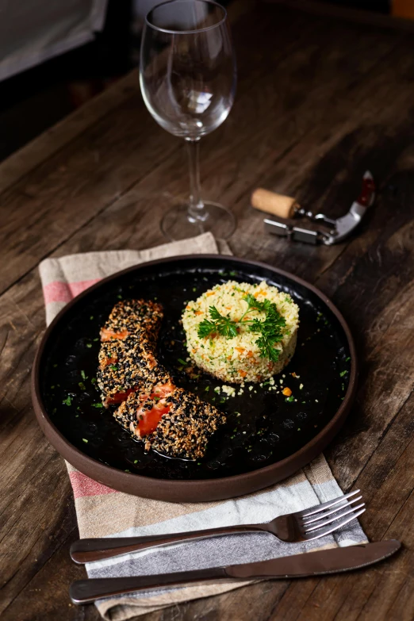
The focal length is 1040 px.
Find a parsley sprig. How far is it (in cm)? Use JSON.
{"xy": [252, 325], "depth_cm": 81.8}
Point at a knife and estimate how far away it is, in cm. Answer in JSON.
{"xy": [243, 570], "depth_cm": 70.2}
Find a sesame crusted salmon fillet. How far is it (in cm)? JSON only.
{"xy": [150, 385], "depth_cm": 78.7}
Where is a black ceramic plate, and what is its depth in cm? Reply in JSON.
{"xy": [247, 412], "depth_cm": 80.3}
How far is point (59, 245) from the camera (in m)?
1.007
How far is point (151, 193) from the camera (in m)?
1.072
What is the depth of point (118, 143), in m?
1.136
